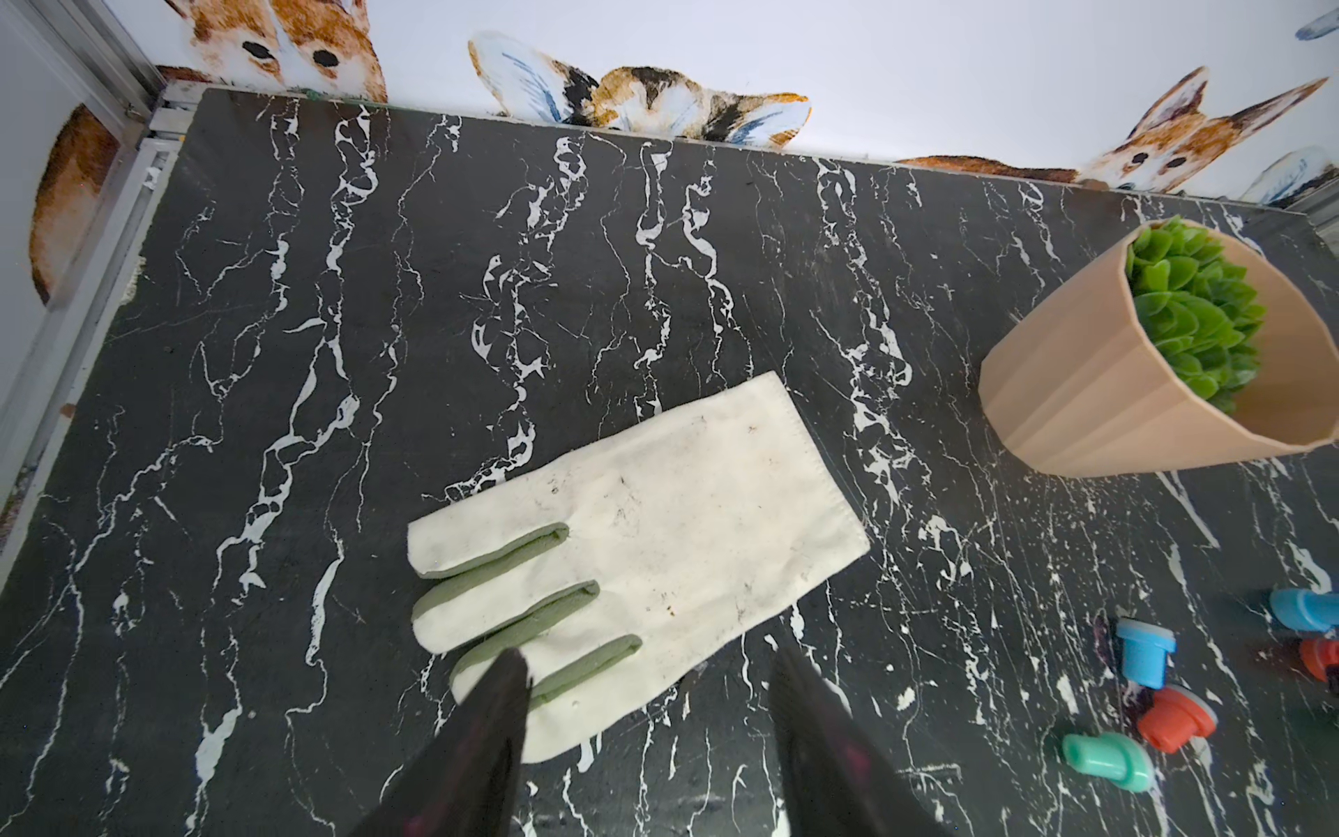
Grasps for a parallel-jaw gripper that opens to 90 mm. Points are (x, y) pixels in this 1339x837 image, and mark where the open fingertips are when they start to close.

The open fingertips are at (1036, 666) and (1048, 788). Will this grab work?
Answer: No

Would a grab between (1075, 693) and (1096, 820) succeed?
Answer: Yes

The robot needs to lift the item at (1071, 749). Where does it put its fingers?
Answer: [[1061, 716], [1126, 796]]

